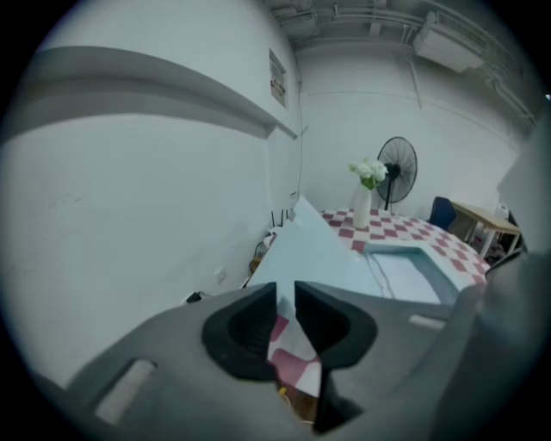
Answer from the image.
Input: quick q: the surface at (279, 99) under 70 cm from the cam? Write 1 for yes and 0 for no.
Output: 0
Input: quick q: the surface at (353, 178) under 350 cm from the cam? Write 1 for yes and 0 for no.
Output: 1
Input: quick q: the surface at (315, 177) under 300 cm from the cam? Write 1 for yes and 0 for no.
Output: 1
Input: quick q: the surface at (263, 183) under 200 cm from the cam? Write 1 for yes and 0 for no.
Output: 1
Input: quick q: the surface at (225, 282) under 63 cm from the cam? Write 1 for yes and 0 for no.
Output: 0
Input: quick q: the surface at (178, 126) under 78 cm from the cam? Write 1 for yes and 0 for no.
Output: 1
